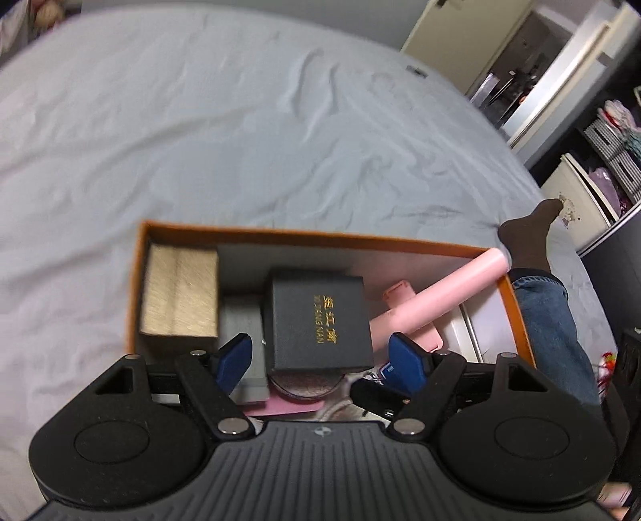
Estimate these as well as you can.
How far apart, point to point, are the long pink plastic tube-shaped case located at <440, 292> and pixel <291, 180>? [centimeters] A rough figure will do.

24 centimetres

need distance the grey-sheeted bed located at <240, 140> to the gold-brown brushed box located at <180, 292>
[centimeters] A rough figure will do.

30 centimetres

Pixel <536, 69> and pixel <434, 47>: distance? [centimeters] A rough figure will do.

257 centimetres

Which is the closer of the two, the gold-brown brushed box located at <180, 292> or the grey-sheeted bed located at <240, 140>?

the gold-brown brushed box

